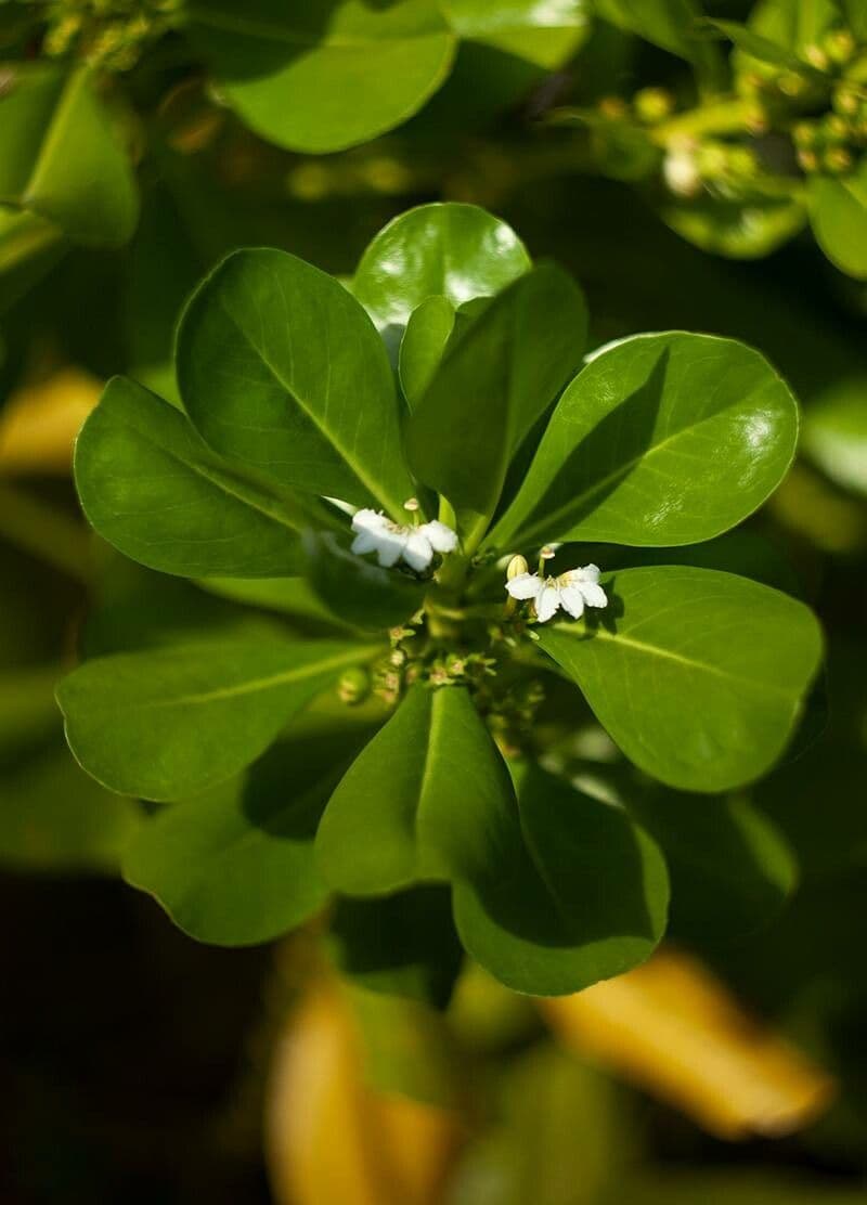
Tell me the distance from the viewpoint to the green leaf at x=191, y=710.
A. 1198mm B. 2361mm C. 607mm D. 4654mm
C. 607mm
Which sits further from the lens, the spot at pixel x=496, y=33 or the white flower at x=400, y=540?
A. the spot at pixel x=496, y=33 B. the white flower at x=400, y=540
A. the spot at pixel x=496, y=33
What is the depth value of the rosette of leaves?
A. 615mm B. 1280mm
A. 615mm
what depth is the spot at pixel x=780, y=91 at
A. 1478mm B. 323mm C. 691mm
C. 691mm
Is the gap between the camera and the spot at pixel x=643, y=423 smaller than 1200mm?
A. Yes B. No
A. Yes
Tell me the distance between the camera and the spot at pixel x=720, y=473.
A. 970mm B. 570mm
B. 570mm
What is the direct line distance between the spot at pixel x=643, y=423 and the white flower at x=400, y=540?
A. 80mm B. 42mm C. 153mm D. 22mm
A. 80mm
